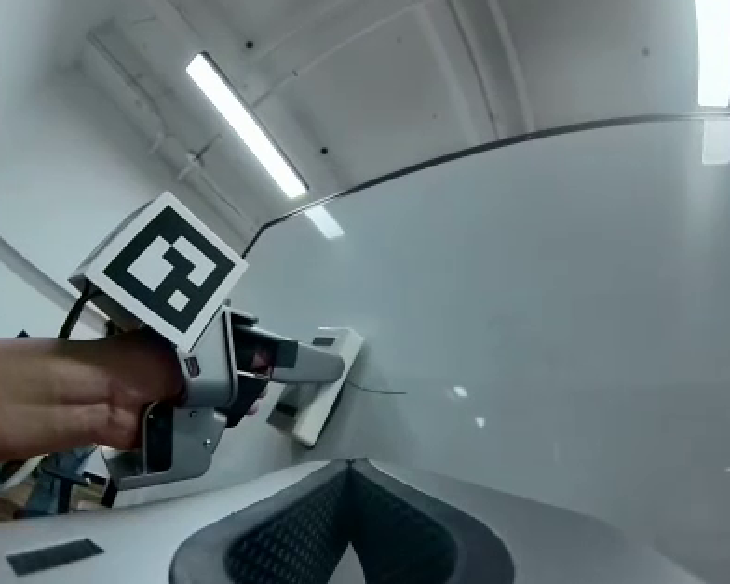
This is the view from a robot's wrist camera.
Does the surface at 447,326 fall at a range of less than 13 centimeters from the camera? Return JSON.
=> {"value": false}
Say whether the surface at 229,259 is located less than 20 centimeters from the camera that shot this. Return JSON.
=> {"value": true}
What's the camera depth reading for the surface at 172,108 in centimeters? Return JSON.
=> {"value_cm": 218.6}
